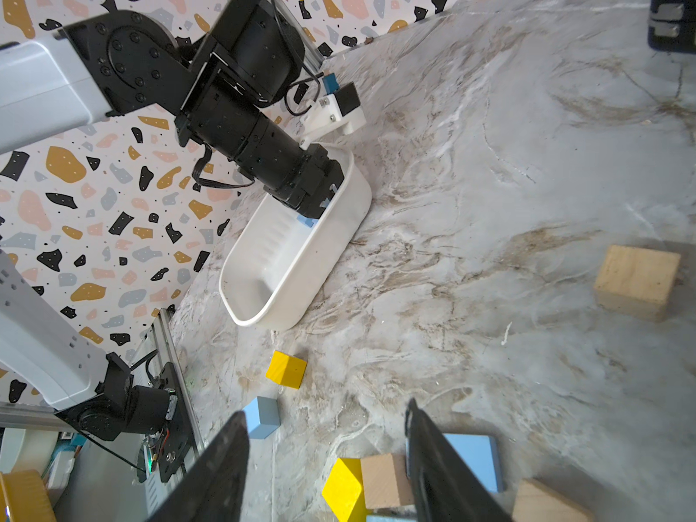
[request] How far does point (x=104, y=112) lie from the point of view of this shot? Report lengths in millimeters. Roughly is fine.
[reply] ~221 mm
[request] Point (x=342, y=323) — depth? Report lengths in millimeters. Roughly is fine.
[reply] ~335 mm
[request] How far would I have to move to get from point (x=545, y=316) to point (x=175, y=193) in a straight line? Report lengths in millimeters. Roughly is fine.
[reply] ~739 mm
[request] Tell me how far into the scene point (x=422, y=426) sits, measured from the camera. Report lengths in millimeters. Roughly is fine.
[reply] ~86 mm
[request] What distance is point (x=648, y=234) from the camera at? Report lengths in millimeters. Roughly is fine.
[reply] ~208 mm
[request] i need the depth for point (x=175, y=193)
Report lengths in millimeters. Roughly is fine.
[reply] ~673 mm
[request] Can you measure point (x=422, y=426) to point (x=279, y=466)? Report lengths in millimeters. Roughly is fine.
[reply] ~286 mm
